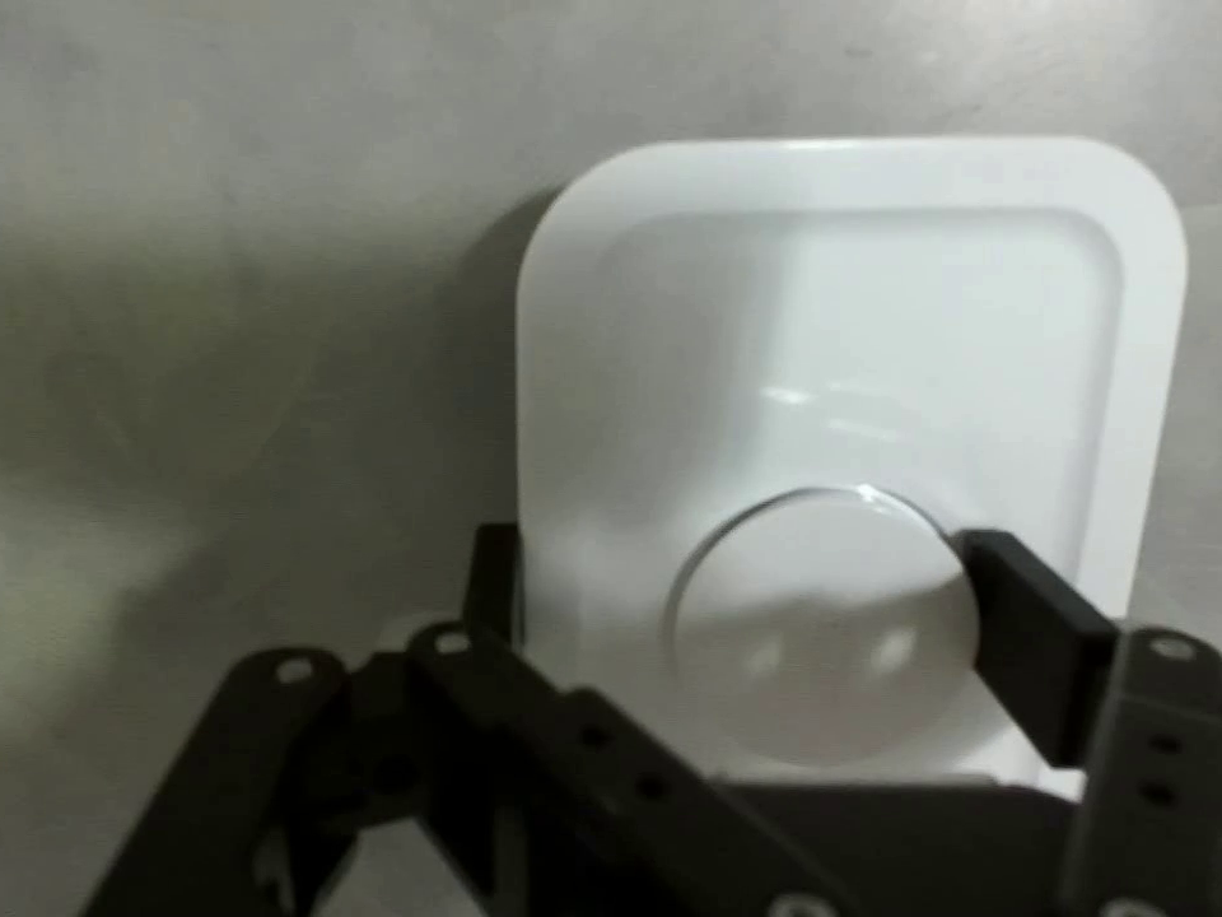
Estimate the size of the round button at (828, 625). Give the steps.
True span ≈ 5.3 cm
Edge pixels: (686, 689), (962, 566)
Span in pixels = √((962 − 686)² + (689 − 566)²) = 302 px
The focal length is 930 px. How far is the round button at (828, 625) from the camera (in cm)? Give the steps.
Depth = focal length × true span / span in pixels = 930 × 5.3 / 302 = 16.3 cm
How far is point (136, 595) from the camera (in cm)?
20.7
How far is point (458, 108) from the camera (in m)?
0.172
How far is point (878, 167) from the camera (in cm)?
14.4
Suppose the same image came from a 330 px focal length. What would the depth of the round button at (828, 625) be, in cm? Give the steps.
Depth = focal length × true span / span in pixels = 330 × 5.3 / 302 = 5.8 cm
